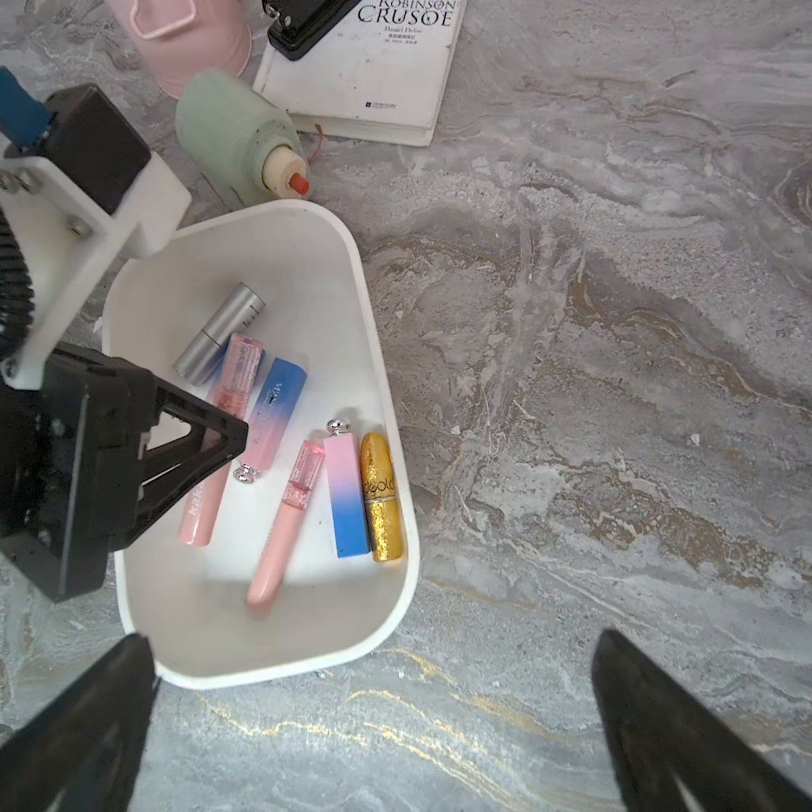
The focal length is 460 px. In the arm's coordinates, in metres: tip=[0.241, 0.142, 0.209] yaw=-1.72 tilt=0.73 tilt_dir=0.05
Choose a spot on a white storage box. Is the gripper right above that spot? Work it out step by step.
White storage box: at (282, 246)
Where the gripper would land: (437, 571)
Gap right in the image ~ -0.097 m
Gap up in the image ~ 0.197 m
Image right, in the arm's axes = (cos(yaw), sin(yaw)) = (cos(-1.72), sin(-1.72)) = (-0.149, -0.989)
Image up, in the arm's axes = (-sin(yaw), cos(yaw)) = (0.989, -0.149)
Move = gap right * image right + gap up * image up = -0.097 * (-0.149, -0.989) + 0.197 * (0.989, -0.149) = (0.209, 0.067) m
Goal = tip + move = (0.241, 0.142) + (0.209, 0.067) = (0.450, 0.209) m
Distance to move = sqrt(0.209**2 + 0.067**2) = 0.219 m
Lined up (within 0.02 m)? 0.219 >= 0.02, so no
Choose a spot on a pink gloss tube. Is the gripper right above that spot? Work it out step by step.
Pink gloss tube: at (282, 539)
Where the gripper would land: (437, 571)
Gap right in the image ~ -0.096 m
Gap up in the image ~ 0.018 m
Image right, in the arm's axes = (cos(yaw), sin(yaw)) = (cos(-1.72), sin(-1.72)) = (-0.149, -0.989)
Image up, in the arm's axes = (-sin(yaw), cos(yaw)) = (0.989, -0.149)
Move = gap right * image right + gap up * image up = -0.096 * (-0.149, -0.989) + 0.018 * (0.989, -0.149) = (0.032, 0.092) m
Goal = tip + move = (0.241, 0.142) + (0.032, 0.092) = (0.273, 0.234) m
Distance to move = sqrt(0.032**2 + 0.092**2) = 0.097 m
Lined up (within 0.02 m)? 0.097 >= 0.02, so no
